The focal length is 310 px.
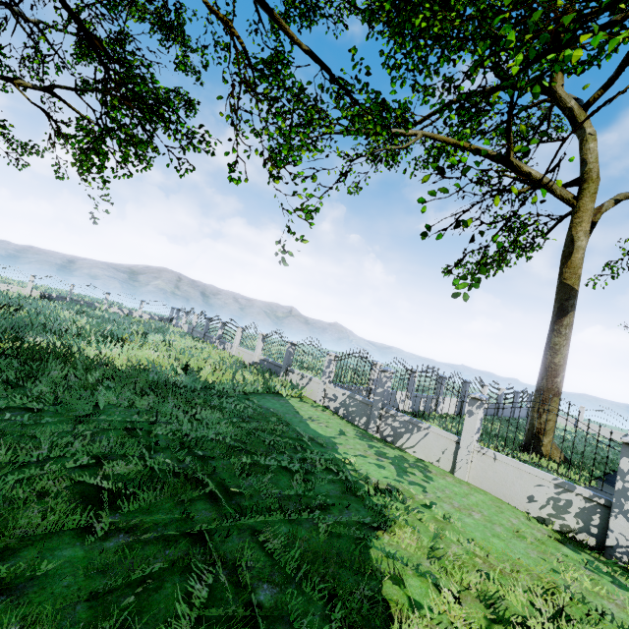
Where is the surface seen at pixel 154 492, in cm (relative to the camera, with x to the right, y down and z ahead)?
(-229, 255, 450)

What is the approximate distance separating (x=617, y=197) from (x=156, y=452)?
22.6 m

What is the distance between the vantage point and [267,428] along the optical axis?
8.55 metres

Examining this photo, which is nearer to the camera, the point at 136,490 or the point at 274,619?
the point at 274,619

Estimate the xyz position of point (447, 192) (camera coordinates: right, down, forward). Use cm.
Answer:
(220, -202, 519)

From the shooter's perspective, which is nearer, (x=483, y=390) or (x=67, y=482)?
(x=67, y=482)

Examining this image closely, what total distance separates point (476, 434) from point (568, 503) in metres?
2.27

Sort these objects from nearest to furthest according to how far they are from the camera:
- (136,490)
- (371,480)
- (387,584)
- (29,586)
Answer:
1. (29,586)
2. (387,584)
3. (136,490)
4. (371,480)

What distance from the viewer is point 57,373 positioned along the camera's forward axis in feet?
27.8

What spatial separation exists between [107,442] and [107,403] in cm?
230

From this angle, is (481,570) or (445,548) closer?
(481,570)

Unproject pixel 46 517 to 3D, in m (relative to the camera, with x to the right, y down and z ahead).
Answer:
(-3.18, 2.41, 3.73)

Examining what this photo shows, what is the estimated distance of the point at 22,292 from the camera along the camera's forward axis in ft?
93.4

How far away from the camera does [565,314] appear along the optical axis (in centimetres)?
1439

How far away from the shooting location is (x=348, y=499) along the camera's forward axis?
5.88 m

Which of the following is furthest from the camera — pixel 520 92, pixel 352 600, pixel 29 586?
pixel 520 92

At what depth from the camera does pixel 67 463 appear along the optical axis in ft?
15.6

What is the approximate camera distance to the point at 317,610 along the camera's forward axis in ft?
11.0

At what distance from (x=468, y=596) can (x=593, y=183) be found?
18104 mm

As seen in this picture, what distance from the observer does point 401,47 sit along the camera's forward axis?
440 inches

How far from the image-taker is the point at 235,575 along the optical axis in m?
3.54

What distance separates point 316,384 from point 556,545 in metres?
9.51

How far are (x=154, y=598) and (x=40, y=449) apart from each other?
3.59m
